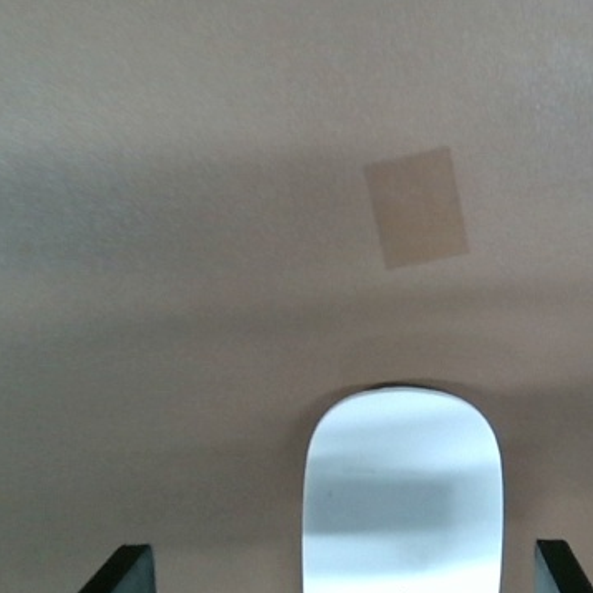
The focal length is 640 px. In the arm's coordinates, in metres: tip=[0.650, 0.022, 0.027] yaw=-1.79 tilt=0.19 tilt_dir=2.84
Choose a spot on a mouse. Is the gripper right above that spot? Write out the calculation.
Mouse: at (403, 496)
Spot straight below the gripper: (353, 507)
Error right in the picture ≈ 0.015 m
Error up in the picture ≈ 0.002 m
Picture right, in the arm's axes = (cos(yaw), sin(yaw)) = (cos(-1.79), sin(-1.79)) = (-0.217, -0.976)
Picture up, in the arm's axes = (-sin(yaw), cos(yaw)) = (0.976, -0.217)
Move = error right × picture right + error up × picture up = 0.015 × (-0.217, -0.976) + 0.002 × (0.976, -0.217) = (-0.001, -0.015) m
New position = tip + move = (0.650, 0.022) + (-0.001, -0.015) = (0.649, 0.007) m
Distance to move = √((-0.001)² + (-0.015)²) = 0.015 m
Lined up (within 0.02 m)? 0.015 < 0.02, so yes
